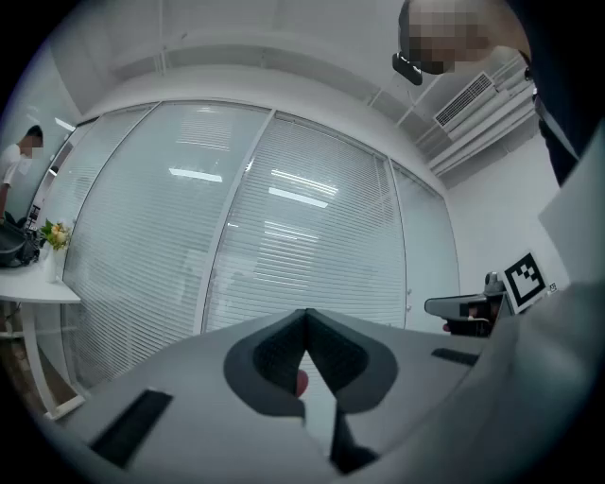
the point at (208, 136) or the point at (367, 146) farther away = the point at (367, 146)
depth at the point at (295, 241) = 594 millimeters
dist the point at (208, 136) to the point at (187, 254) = 632 millimeters
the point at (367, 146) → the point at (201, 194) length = 1143 millimeters
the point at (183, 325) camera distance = 381 millimeters
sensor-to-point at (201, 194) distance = 514 millimeters
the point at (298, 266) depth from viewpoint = 572 millimeters
